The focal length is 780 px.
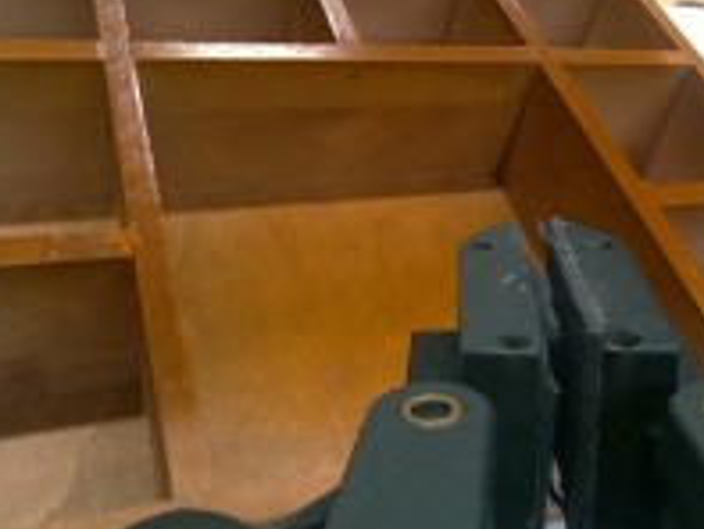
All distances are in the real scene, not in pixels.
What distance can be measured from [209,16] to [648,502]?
233mm

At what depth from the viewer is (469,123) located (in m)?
0.251

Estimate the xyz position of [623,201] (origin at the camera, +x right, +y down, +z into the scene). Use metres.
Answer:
(0.075, -0.017, 0.207)

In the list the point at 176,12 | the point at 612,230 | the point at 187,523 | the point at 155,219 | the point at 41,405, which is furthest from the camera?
the point at 176,12

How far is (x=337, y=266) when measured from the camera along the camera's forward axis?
0.236m

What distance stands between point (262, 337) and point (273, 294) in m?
0.015

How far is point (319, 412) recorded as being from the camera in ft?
0.663

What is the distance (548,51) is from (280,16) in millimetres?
94

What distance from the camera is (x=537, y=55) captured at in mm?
242

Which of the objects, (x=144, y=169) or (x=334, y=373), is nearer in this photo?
(x=144, y=169)

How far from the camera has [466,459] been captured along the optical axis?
2.59 inches

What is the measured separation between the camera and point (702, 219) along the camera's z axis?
0.711ft

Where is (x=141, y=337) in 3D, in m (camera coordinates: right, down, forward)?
(-0.043, 0.015, 0.170)

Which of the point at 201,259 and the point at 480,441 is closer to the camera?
the point at 480,441

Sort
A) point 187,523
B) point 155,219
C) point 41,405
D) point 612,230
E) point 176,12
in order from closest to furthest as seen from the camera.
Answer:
point 187,523 → point 155,219 → point 41,405 → point 612,230 → point 176,12

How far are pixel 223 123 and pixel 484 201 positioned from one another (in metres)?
0.092

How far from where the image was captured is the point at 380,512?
6.1 cm

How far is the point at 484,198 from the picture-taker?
26.6 centimetres

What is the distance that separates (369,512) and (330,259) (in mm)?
179

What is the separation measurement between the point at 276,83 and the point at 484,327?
6.04 inches

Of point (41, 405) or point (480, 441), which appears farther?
point (41, 405)

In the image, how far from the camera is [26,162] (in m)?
0.220

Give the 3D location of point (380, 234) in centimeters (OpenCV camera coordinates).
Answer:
(1.0, -1.0, 24.8)
